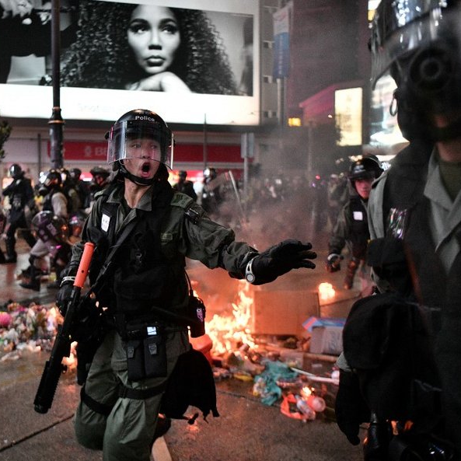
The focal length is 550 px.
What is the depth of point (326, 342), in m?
4.72
